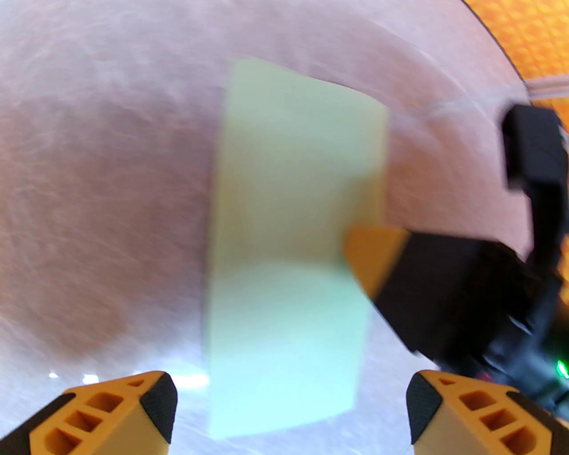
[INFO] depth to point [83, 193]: 9.8 centimeters
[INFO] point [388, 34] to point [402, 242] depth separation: 5.7 centimeters
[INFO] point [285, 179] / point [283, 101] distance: 4.1 centimeters
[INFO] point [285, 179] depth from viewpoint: 14.1 centimeters
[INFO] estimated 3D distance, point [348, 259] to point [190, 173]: 8.8 centimeters
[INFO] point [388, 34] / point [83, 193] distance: 22.7 centimeters
